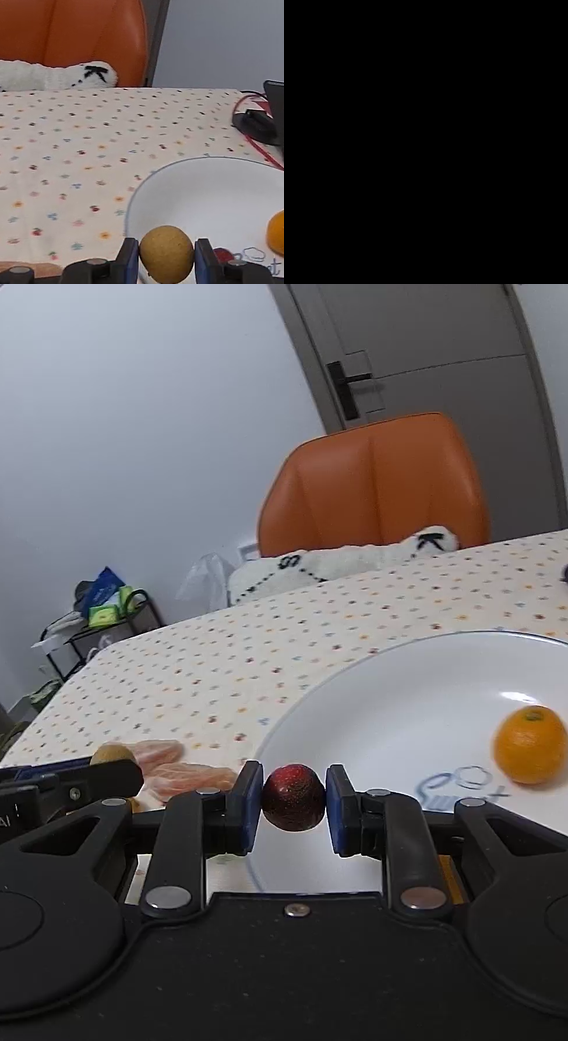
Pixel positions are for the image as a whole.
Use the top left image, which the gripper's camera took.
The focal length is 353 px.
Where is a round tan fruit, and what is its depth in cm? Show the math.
Location: (166, 261)
Opposite edges: (153, 228), (182, 281)
Span in the image = √((182 − 153)² + (281 − 228)²) = 60 px
Physical span ≈ 2.7 cm
Depth = focal length × physical span ÷ span in the image = 353 × 2.7 ÷ 60 = 15.9 cm
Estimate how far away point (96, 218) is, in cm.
27.6
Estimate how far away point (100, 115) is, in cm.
42.6
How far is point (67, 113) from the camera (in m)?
0.414
